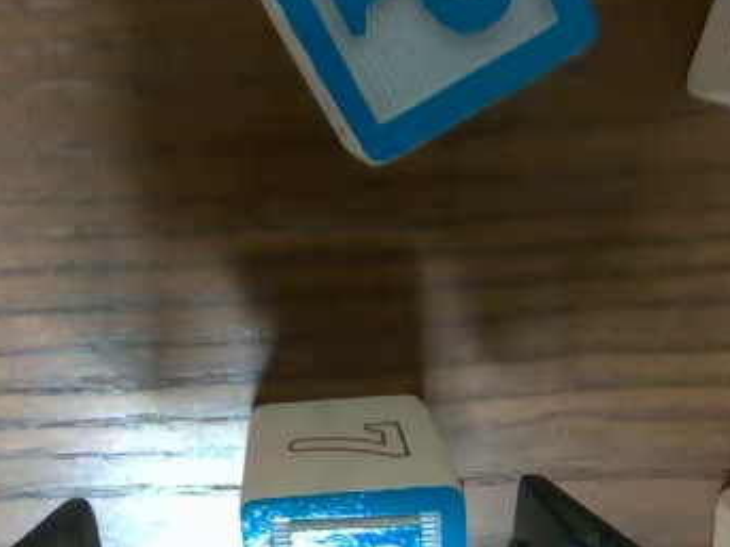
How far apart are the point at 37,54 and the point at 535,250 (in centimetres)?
8.4

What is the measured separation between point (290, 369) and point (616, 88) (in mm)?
68

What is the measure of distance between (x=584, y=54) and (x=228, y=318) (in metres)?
0.069

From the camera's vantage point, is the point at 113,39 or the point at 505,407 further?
the point at 505,407

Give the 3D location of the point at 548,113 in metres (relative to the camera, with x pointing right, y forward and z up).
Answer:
(0.028, 0.112, 0.025)

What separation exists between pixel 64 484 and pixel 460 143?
90mm

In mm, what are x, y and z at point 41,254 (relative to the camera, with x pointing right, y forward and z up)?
(-53, 108, 3)

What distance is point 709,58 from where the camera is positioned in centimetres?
10.8

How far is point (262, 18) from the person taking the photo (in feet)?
0.343

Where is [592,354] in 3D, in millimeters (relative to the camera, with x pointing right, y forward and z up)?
(38, 122, -14)

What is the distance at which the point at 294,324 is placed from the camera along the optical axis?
0.115m

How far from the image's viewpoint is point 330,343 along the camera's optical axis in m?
0.117

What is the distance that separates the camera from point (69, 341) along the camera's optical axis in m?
0.112

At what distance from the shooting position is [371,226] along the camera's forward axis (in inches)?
4.45

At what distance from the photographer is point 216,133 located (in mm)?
107

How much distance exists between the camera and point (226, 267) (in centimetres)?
11.2

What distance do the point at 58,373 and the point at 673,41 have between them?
0.112m

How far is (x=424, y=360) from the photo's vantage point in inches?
4.69

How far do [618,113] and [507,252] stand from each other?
2.7 cm
